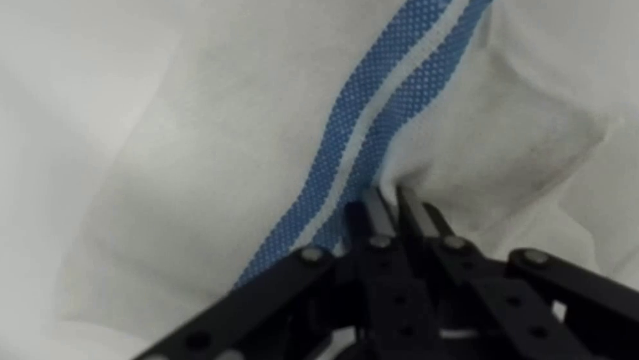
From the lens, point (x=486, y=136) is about 17.3 cm away.
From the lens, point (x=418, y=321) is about 9.3 cm away.
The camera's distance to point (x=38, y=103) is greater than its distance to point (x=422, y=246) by 2.4 cm.
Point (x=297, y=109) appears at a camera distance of 16.6 cm.
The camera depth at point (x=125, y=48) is 16.1 cm.
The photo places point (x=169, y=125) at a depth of 16.7 cm.
